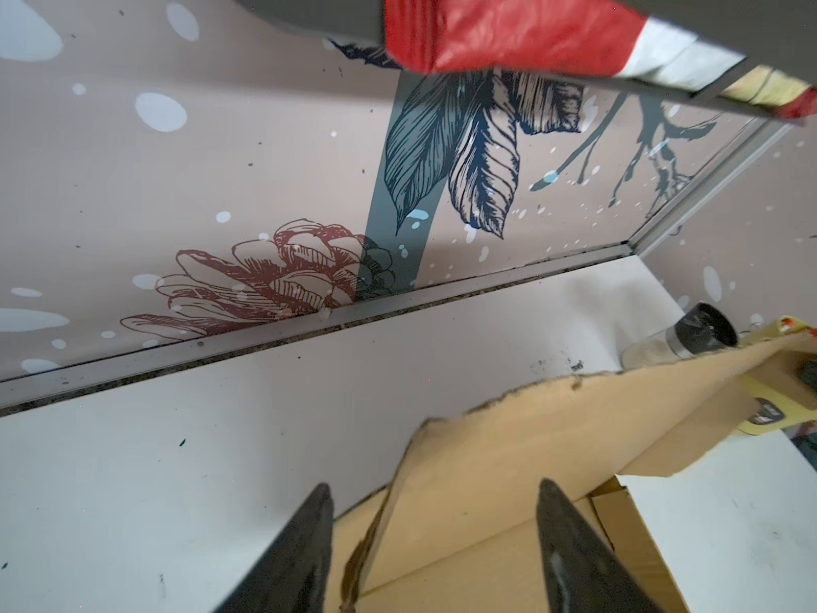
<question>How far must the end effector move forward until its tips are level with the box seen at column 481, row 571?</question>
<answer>About 0.113 m.</answer>
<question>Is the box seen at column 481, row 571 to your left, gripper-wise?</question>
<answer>No.</answer>
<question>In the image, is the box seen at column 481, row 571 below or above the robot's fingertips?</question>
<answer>Below.</answer>
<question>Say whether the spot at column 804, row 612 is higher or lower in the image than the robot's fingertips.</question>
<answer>Lower.</answer>
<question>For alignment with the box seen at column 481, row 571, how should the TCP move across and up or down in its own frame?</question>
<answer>0.046 m right, then 0.256 m down.</answer>
